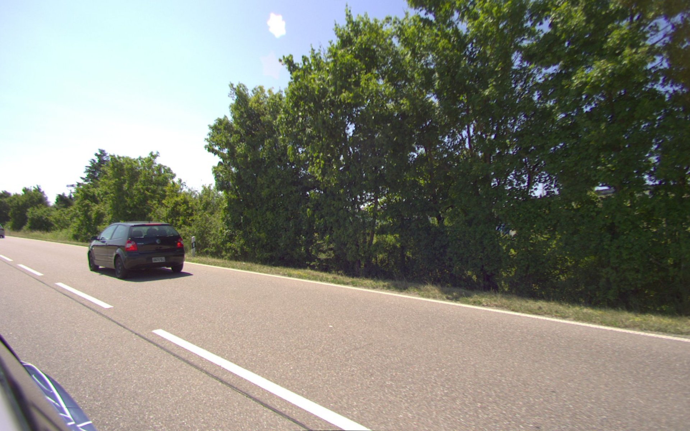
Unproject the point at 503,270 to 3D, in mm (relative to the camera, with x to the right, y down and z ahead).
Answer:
(3537, 1181, 7748)

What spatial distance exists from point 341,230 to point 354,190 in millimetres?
1245

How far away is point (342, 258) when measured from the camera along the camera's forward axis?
35.0 feet

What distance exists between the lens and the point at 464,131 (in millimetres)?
8566

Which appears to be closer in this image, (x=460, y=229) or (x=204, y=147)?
(x=460, y=229)

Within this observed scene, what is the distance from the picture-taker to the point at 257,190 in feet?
43.7

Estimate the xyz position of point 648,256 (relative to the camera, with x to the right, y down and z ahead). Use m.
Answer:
(5.38, 0.71, 6.24)

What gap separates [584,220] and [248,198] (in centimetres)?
1089

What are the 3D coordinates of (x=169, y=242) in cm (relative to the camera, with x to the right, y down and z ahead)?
(-373, 60, 786)

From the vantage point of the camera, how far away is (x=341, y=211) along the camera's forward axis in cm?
1042

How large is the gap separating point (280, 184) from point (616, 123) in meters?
9.46

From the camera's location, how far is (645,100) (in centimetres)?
604

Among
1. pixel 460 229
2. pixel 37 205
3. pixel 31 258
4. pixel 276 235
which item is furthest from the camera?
pixel 37 205

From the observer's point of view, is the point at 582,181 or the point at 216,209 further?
the point at 216,209

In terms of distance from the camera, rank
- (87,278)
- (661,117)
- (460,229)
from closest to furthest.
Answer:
1. (661,117)
2. (460,229)
3. (87,278)

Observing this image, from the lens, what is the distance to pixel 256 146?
1312 centimetres

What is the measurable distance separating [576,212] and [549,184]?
1046 millimetres

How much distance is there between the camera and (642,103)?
6.10 metres

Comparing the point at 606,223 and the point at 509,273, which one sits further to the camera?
the point at 509,273

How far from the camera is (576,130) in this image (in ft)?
22.5

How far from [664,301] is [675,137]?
276 cm

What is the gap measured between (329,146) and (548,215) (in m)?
5.48

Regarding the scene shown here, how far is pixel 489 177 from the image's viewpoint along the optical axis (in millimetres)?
8213
